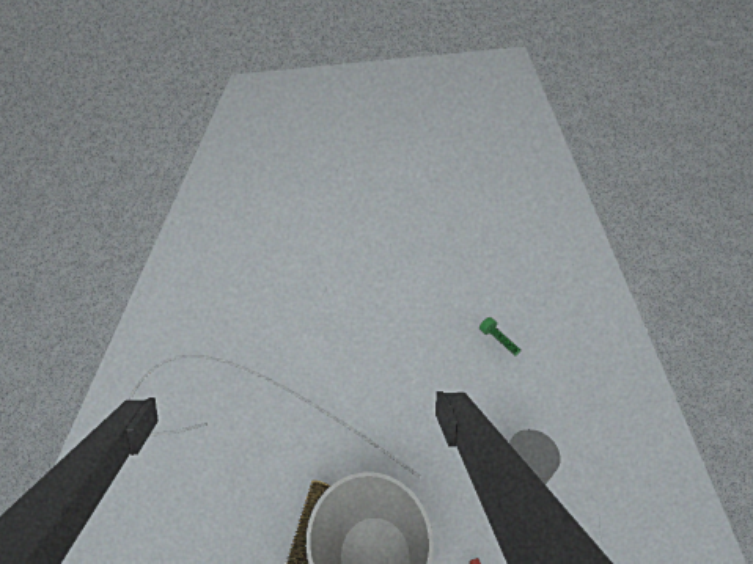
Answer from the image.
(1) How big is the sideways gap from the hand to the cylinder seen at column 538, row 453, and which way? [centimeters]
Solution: right: 16.7 cm
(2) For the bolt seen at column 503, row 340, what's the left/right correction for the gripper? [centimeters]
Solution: right: 19.5 cm
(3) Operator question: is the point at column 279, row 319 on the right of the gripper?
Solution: no
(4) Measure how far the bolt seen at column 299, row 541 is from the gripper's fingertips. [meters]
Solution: 0.297 m
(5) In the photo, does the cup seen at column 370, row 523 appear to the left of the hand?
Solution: no
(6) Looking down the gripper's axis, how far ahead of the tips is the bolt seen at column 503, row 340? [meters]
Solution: 0.319 m
